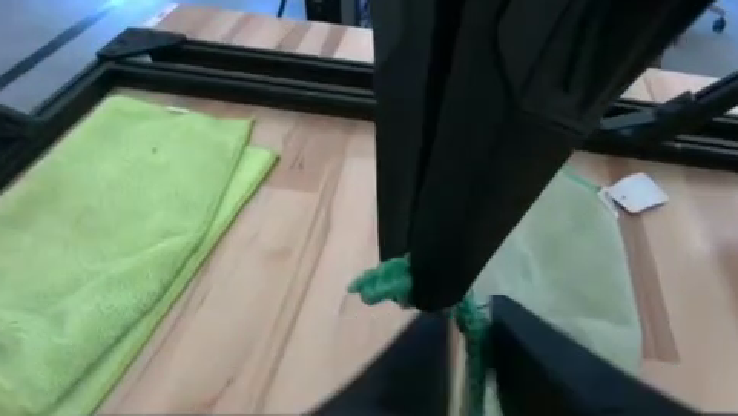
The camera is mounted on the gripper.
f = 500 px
- need distance the point at (241, 237) to the point at (52, 180)
Report lengths in cm. Just the number.
= 15.1
- Which of the two, the point at (717, 148) or the point at (490, 66), is further from the camera?
= point at (717, 148)
- Please tell me the depth of the point at (108, 277) as seen from the camera. Report lengths in cm. Just the number.
= 32.1
